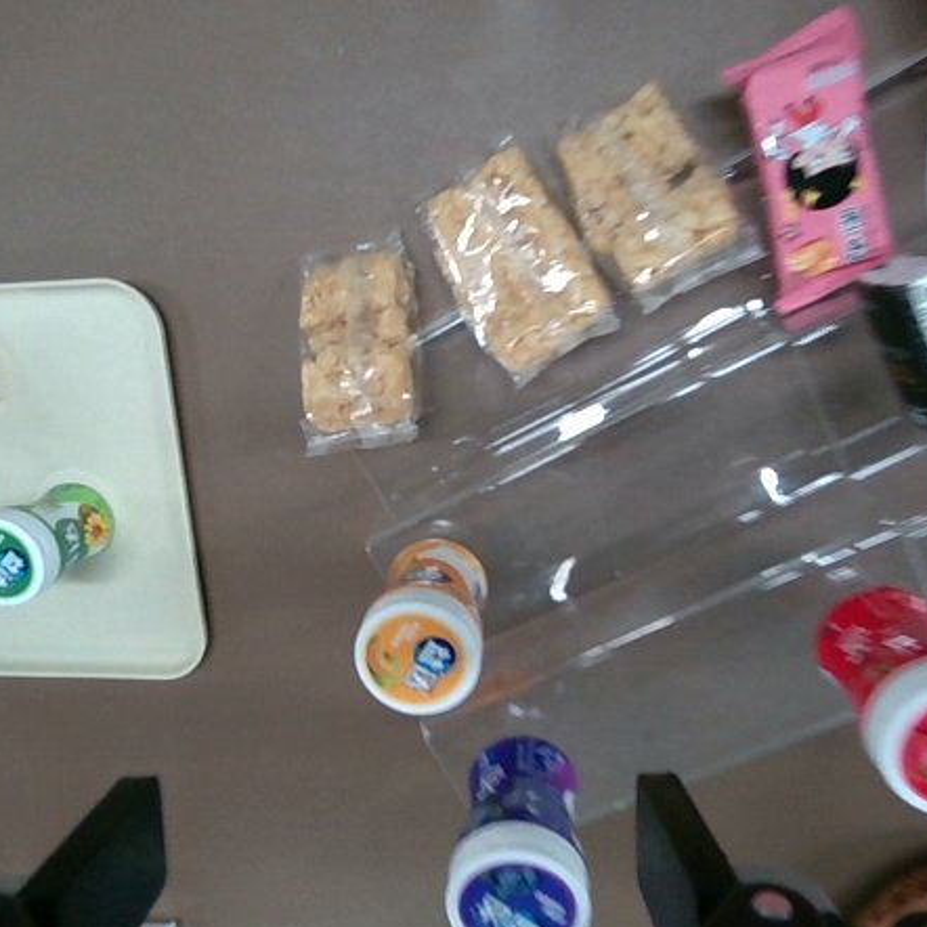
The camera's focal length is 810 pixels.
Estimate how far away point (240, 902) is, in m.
0.614
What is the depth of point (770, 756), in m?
0.529
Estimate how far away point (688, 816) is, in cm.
12.0
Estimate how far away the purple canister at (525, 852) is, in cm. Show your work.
Actual span ≈ 4.9 cm
Edge pixels: (454, 852), (579, 852)
Span in pixels = 579 - 454 = 125 px
Distance = focal length × actual span / span in pixels = 810 × 4.9 / 125 = 31.8 cm
